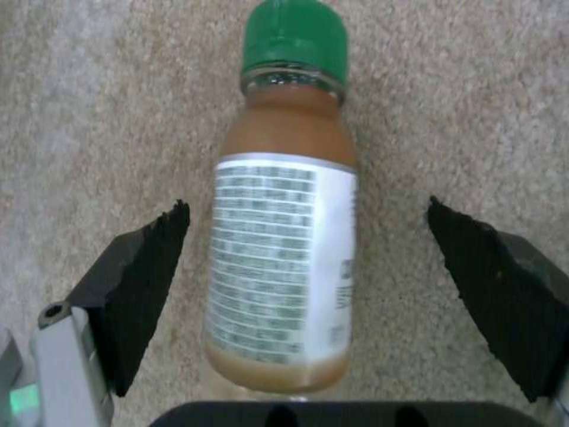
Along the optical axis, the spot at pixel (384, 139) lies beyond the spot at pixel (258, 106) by 0.026 metres.
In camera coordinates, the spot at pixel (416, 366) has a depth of 0.113 metres.
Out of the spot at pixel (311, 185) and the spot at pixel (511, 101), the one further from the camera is the spot at pixel (511, 101).
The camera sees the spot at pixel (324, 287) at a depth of 0.086 metres.
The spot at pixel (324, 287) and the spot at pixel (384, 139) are 0.061 metres apart.
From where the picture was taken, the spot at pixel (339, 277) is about 0.088 metres away.
